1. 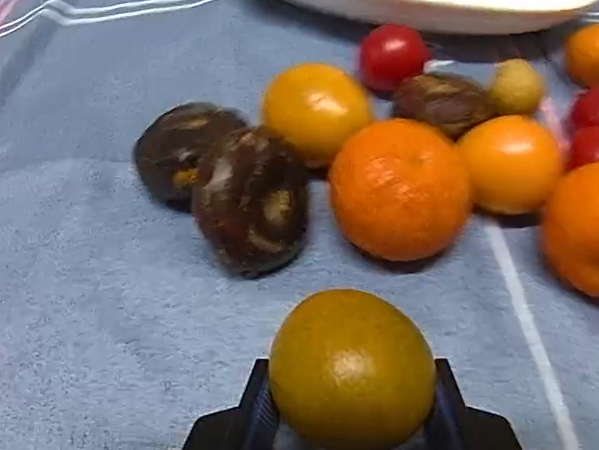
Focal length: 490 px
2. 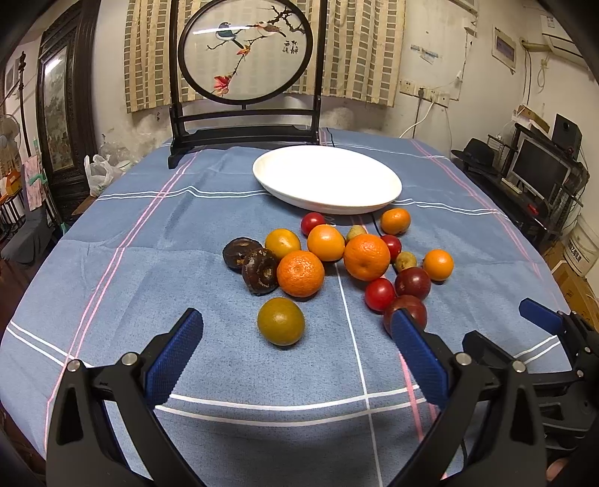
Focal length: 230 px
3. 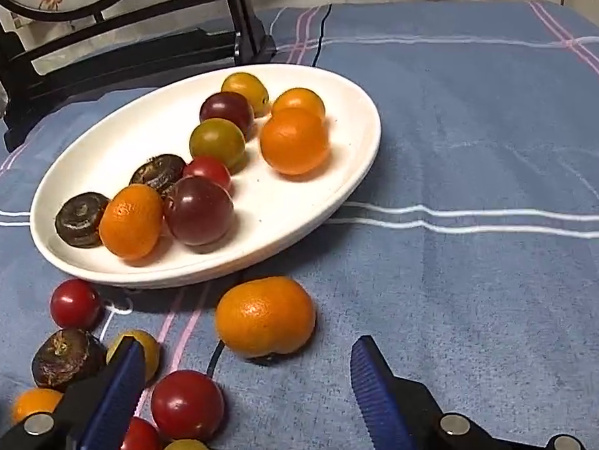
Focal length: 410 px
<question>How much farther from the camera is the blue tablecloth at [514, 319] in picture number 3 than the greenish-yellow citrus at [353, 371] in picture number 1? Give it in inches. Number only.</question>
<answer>2.3</answer>
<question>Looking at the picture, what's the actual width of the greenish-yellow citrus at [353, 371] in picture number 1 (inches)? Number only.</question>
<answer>1.5</answer>
